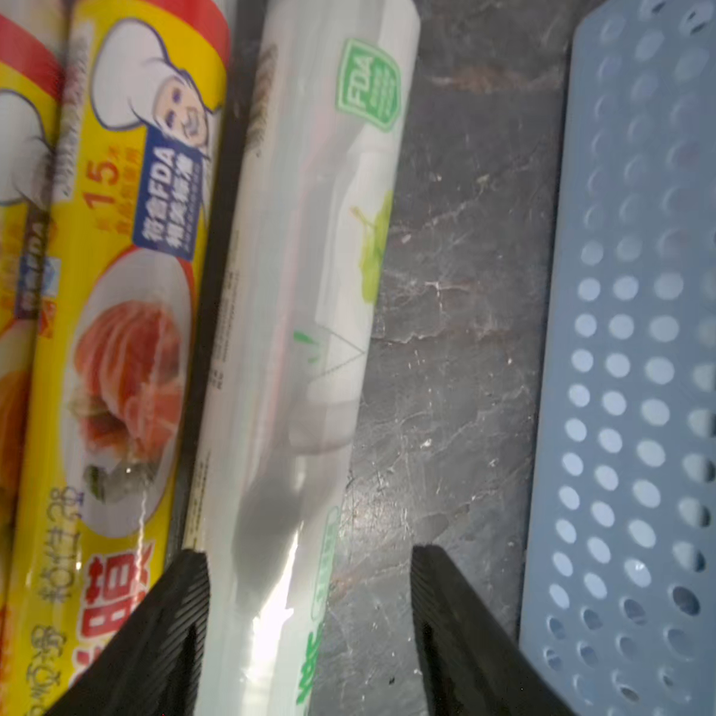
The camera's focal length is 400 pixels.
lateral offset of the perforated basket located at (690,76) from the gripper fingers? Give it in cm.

14 cm right.

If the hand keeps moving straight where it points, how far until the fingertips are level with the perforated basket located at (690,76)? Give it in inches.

~4 in.

